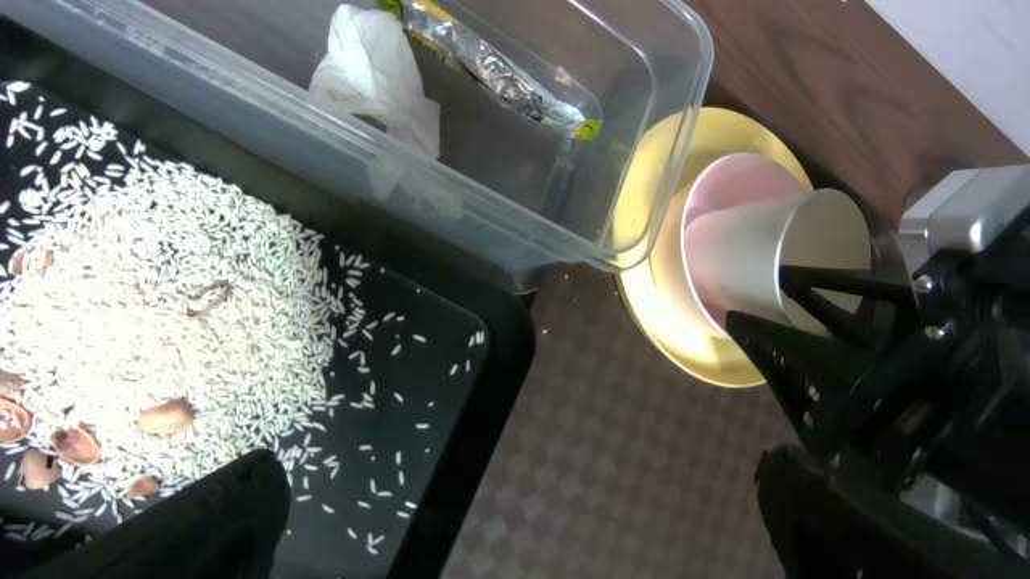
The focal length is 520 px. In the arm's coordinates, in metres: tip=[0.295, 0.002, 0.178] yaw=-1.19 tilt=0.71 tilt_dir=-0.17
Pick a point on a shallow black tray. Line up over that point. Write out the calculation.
Shallow black tray: at (459, 306)
Spot straight below the gripper: (364, 400)
Error right in the picture: about 0.048 m
Error up in the picture: about 0.050 m
Picture right, in the arm's axes = (cos(yaw), sin(yaw)) = (cos(-1.19), sin(-1.19)) = (0.372, -0.928)
Picture up, in the arm's axes = (-sin(yaw), cos(yaw)) = (0.928, 0.372)
Move = error right * picture right + error up * picture up = 0.048 * (0.372, -0.928) + 0.050 * (0.928, 0.372) = (0.064, -0.026) m
Goal = tip + move = (0.295, 0.002) + (0.064, -0.026) = (0.359, -0.024) m
Length of the move = sqrt(0.064^2 + (-0.026)^2) = 0.069 m
Already lined up (within 0.02 m)? 0.069 >= 0.02, so no
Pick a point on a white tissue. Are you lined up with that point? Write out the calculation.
White tissue: at (366, 81)
Spot straight below the gripper: (364, 400)
Error right in the picture: about -0.011 m
Error up in the picture: about 0.154 m
Picture right, in the arm's axes = (cos(yaw), sin(yaw)) = (cos(-1.19), sin(-1.19)) = (0.372, -0.928)
Picture up, in the arm's axes = (-sin(yaw), cos(yaw)) = (0.928, 0.372)
Move = error right * picture right + error up * picture up = -0.011 * (0.372, -0.928) + 0.154 * (0.928, 0.372) = (0.139, 0.067) m
Goal = tip + move = (0.295, 0.002) + (0.139, 0.067) = (0.434, 0.069) m
Length of the move = sqrt(0.139^2 + 0.067^2) = 0.154 m
Lined up (within 0.02 m)? 0.154 >= 0.02, so no
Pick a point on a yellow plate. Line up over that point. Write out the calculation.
Yellow plate: at (710, 359)
Spot straight below the gripper: (364, 400)
Error right in the picture: about 0.214 m
Error up in the picture: about 0.023 m
Picture right, in the arm's axes = (cos(yaw), sin(yaw)) = (cos(-1.19), sin(-1.19)) = (0.372, -0.928)
Picture up, in the arm's axes = (-sin(yaw), cos(yaw)) = (0.928, 0.372)
Move = error right * picture right + error up * picture up = 0.214 * (0.372, -0.928) + 0.023 * (0.928, 0.372) = (0.101, -0.190) m
Goal = tip + move = (0.295, 0.002) + (0.101, -0.190) = (0.396, -0.188) m
Length of the move = sqrt(0.101^2 + (-0.190)^2) = 0.215 m
Already lined up (within 0.02 m)? 0.215 >= 0.02, so no
